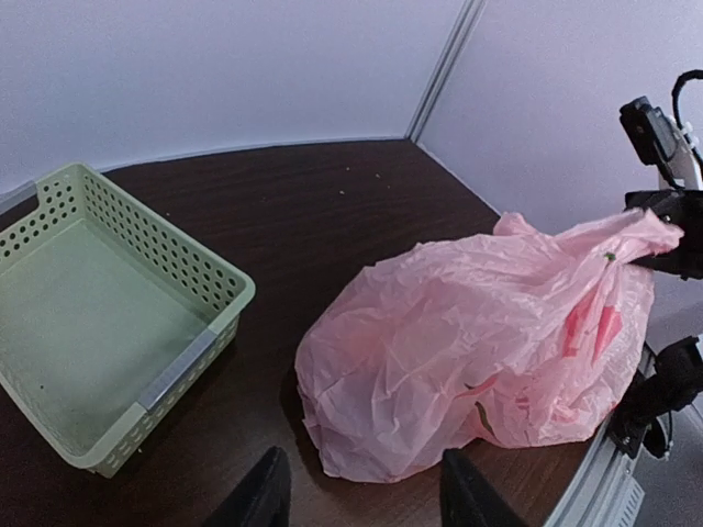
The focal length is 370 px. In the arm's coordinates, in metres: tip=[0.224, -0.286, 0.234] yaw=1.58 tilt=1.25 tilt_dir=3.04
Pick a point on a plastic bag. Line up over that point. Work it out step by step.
Plastic bag: at (503, 337)
Going straight down, the gripper lands: below the image
Offset right in the image ≈ 0.091 m
Offset up in the image ≈ 0.085 m
Image right, in the arm's axes = (cos(yaw), sin(yaw)) = (cos(1.58), sin(1.58)) = (-0.009, 1.000)
Image up, in the arm's axes = (-sin(yaw), cos(yaw)) = (-1.000, -0.009)
Move = offset right × image right + offset up × image up = 0.091 × (-0.009, 1.000) + 0.085 × (-1.000, -0.009) = (-0.086, 0.090) m
Target = tip + move = (0.224, -0.286) + (-0.086, 0.090) = (0.138, -0.196) m
Distance to move = √((-0.086)² + 0.090²) = 0.124 m
Lined up already (within 0.02 m)? 0.124 ≥ 0.02, so no
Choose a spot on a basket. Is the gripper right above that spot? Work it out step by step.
Basket: at (118, 307)
Going straight down, the gripper lands: below the image
Offset right in the image ≈ -0.195 m
Offset up in the image ≈ 0.179 m
Image right, in the arm's axes = (cos(yaw), sin(yaw)) = (cos(1.58), sin(1.58)) = (-0.009, 1.000)
Image up, in the arm's axes = (-sin(yaw), cos(yaw)) = (-1.000, -0.009)
Move = offset right × image right + offset up × image up = -0.195 × (-0.009, 1.000) + 0.179 × (-1.000, -0.009) = (-0.177, -0.197) m
Target = tip + move = (0.224, -0.286) + (-0.177, -0.197) = (0.047, -0.483) m
Distance to move = √((-0.177)² + (-0.197)²) = 0.265 m
Lined up (within 0.02 m)? 0.265 ≥ 0.02, so no
